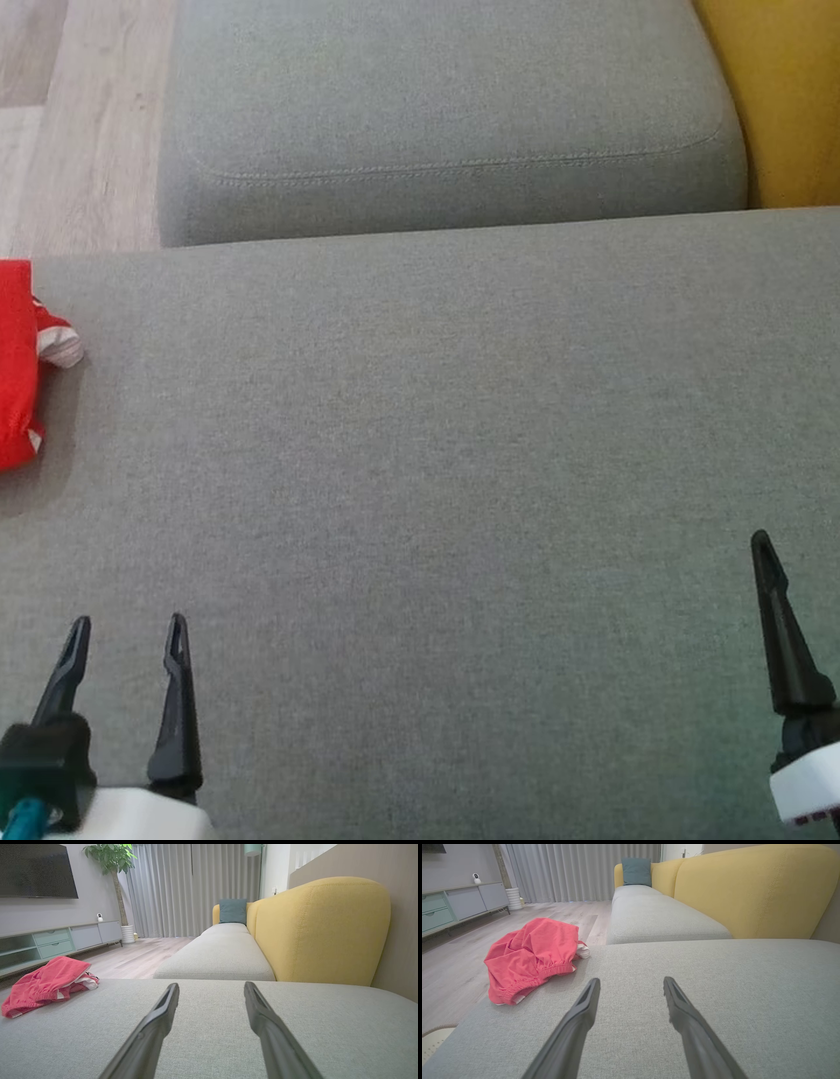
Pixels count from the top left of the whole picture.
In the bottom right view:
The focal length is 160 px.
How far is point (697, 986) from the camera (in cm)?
29.0
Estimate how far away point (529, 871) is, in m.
3.191
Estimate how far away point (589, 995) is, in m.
0.087
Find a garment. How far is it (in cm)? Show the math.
Pixel: (531, 956)
Endpoints: (490, 981), (578, 931)
Apparent span = √((578 - 490)² + (981 - 931)²) = 101 px
Physical span ≈ 19.8 cm
Distance from the camera = focal length × physical span / apparent span = 160 × 19.8 / 101 = 31.4 cm
